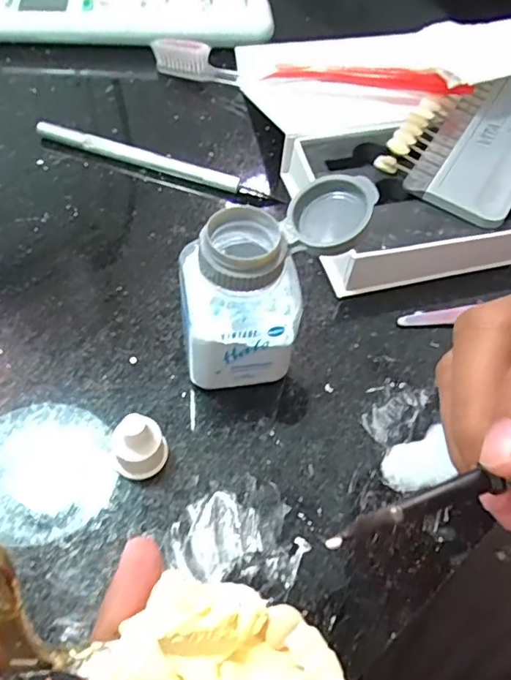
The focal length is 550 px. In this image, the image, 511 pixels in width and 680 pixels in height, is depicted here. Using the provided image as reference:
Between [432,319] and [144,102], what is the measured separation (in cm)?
21.1

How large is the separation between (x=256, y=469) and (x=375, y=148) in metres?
0.180

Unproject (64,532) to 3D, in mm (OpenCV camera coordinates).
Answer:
(-66, 66, 188)

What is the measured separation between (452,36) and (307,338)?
0.818 ft

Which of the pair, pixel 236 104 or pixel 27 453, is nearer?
pixel 27 453

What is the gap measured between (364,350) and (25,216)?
175 mm

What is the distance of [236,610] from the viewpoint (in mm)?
131

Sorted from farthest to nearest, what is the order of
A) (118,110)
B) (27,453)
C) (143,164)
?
(118,110) → (143,164) → (27,453)

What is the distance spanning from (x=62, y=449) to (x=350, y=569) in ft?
0.370

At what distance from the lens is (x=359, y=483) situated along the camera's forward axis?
20.6 cm

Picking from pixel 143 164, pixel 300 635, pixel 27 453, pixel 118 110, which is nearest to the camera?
pixel 300 635

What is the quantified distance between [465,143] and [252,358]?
16.4 cm

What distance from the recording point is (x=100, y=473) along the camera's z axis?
0.200 meters

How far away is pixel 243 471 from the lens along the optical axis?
20.5 centimetres

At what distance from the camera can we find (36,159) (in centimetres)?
29.0

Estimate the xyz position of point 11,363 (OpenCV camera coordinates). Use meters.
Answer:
(-0.100, 0.010, 0.223)

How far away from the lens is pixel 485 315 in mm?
151

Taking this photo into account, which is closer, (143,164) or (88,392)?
(88,392)

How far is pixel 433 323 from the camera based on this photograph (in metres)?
0.249

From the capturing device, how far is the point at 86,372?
0.731 feet

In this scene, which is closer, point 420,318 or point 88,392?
point 88,392

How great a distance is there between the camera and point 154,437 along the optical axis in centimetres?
19.2

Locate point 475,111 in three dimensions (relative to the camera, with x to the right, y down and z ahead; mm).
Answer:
(118, -123, 293)
